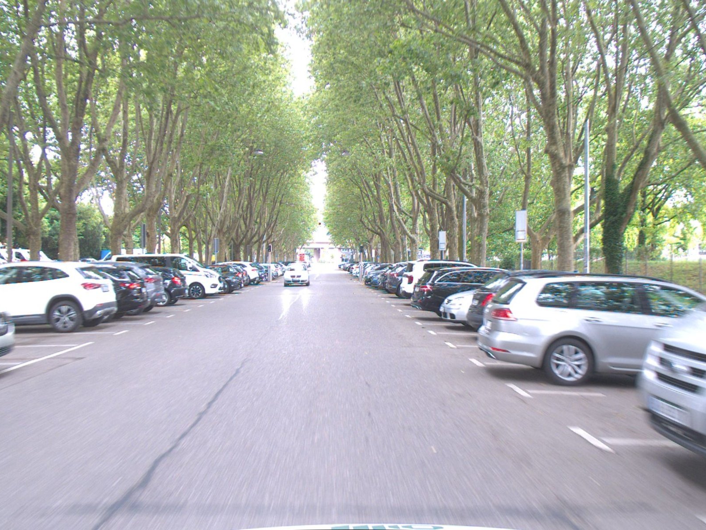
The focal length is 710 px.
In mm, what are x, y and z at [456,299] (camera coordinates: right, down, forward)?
(2519, 802, 17440)

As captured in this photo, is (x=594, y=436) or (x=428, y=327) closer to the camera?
(x=594, y=436)

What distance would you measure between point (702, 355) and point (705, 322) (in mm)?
421

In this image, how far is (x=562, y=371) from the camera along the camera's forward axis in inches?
372

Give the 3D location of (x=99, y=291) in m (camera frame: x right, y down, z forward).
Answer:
(-5.93, 0.58, 16.69)

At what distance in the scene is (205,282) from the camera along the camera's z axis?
3157 centimetres

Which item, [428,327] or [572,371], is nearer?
[572,371]

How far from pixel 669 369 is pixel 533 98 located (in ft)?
65.5

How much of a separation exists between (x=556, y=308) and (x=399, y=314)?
12.3 metres

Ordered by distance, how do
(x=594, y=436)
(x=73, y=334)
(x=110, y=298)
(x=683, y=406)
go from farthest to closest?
(x=110, y=298), (x=73, y=334), (x=594, y=436), (x=683, y=406)

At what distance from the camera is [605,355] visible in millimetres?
9402

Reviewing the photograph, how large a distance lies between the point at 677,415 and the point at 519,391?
392 cm

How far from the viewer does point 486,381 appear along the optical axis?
31.0 feet

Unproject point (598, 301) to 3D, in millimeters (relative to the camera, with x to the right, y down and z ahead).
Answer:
(3286, 466, 9567)

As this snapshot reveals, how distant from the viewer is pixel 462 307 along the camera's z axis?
17.1m

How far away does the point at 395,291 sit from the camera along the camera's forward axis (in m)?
32.2

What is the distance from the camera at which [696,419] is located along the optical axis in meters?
4.86

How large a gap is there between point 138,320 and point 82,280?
3.38 meters

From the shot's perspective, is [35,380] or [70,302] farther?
[70,302]

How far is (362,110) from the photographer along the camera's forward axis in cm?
4997

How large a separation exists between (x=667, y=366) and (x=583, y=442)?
117cm

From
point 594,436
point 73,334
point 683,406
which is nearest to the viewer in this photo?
point 683,406

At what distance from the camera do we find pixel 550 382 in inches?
377
